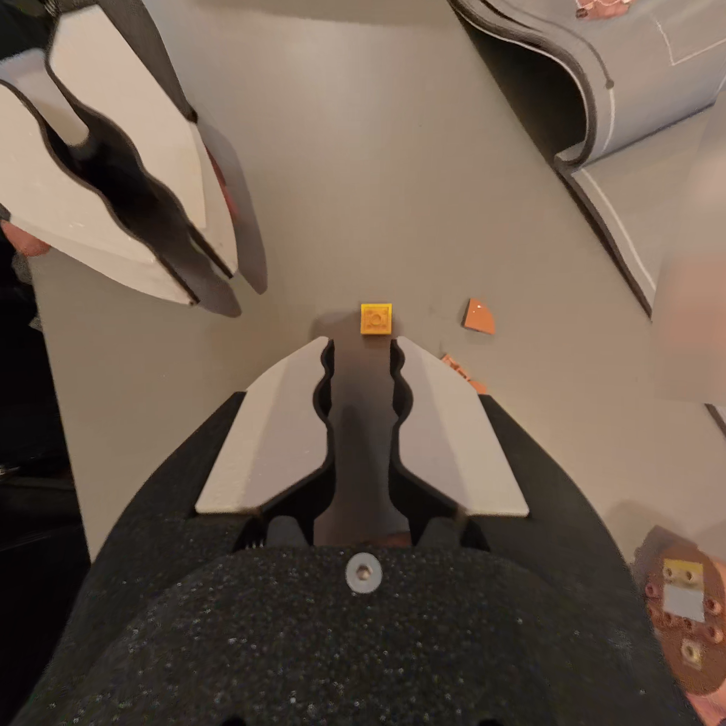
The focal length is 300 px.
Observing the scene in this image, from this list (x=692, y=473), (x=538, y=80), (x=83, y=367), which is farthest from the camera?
(x=83, y=367)

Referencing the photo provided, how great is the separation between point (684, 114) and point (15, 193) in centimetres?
26.7

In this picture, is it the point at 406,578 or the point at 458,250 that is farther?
the point at 458,250

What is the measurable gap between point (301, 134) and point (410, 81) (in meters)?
0.07

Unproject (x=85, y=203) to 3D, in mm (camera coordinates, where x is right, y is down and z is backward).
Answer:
(-94, -54, -103)

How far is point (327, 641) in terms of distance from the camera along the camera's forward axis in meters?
0.04

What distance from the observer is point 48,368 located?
0.20 meters

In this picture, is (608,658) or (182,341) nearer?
(608,658)

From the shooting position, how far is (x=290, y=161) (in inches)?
7.26

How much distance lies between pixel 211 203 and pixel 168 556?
0.392 ft

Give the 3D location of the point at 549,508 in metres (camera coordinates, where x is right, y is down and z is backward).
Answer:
(0.039, 0.030, -0.064)

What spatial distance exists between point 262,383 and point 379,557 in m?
0.06

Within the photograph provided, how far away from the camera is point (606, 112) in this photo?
12.7cm

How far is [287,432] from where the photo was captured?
8.0 cm

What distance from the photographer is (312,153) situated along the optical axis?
18.3 centimetres

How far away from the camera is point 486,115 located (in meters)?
0.17

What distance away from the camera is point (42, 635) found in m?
0.15
